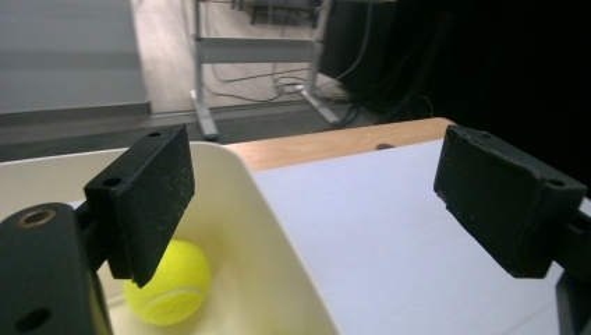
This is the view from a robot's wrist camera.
1. Give an estimate of the distance between the yellow felt tennis ball at (167, 281) and the surface at (138, 159). Give it in cm. Write numbers in words.
eighteen centimetres
2. Which of these two is further from the camera: the yellow felt tennis ball at (167, 281), the surface at (361, 303)?
the surface at (361, 303)
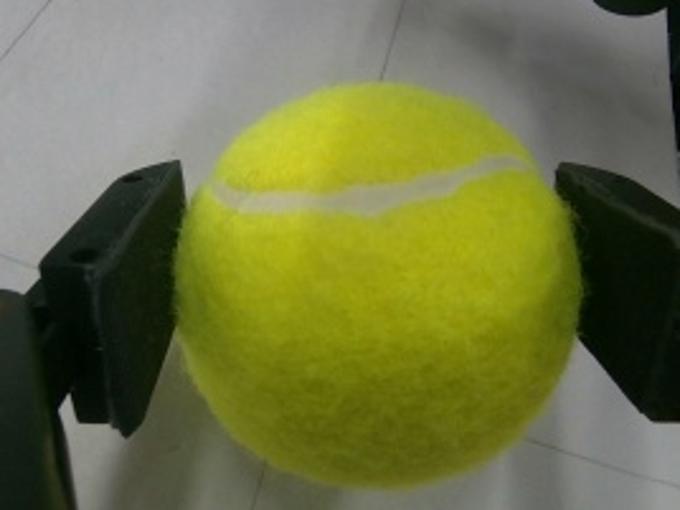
3. Give an estimate of the distance between the tennis ball at (376, 280) and the surface at (300, 480). Give it in cm. Write numbers in words.
seven centimetres
4. Which of these two is further from the camera: the tennis ball at (376, 280), the surface at (6, 138)?
the surface at (6, 138)
